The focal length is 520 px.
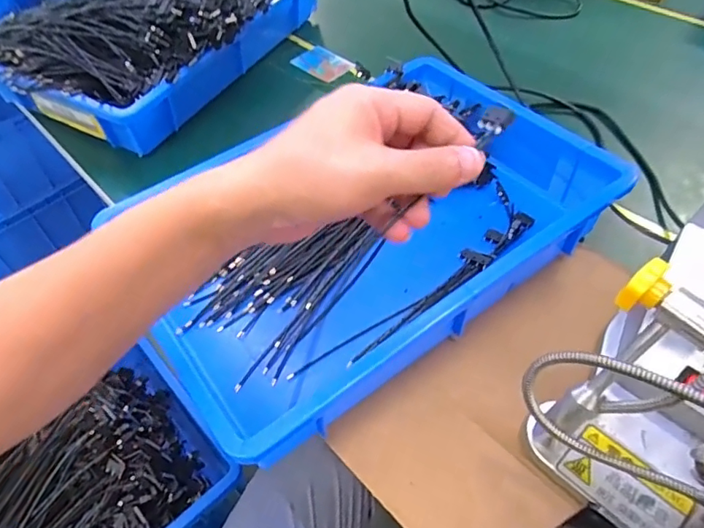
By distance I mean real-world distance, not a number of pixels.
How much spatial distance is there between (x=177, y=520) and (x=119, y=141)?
458 mm

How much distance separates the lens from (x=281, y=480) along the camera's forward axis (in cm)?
55.3

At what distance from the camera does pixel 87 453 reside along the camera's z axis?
21.21 inches

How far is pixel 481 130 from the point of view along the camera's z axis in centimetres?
59.0

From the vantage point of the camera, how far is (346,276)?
517mm

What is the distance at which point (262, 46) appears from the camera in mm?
782

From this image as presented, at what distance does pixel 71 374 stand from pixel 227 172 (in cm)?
14.1

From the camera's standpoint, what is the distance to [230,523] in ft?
1.78

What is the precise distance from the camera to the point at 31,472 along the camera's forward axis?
1.813ft

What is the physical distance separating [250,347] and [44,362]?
224 millimetres

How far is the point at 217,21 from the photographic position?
0.65 metres

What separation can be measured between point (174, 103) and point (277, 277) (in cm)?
29.4

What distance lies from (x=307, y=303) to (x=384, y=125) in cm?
24.1

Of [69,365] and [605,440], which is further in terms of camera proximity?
[605,440]

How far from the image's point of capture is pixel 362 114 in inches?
11.05

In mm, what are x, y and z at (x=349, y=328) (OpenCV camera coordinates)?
(-3, 60, 482)

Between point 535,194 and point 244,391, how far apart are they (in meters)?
0.38

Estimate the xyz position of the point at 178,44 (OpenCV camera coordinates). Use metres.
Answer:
(-0.218, -0.275, 0.634)

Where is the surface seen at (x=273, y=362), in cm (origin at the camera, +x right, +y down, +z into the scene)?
(-7.1, 8.8, 46.1)

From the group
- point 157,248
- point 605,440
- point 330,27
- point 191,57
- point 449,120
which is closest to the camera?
point 157,248

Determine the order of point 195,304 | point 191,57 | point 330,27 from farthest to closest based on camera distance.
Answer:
point 330,27, point 191,57, point 195,304

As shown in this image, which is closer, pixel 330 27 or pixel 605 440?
pixel 605 440

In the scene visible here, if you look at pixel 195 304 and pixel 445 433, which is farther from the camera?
pixel 195 304
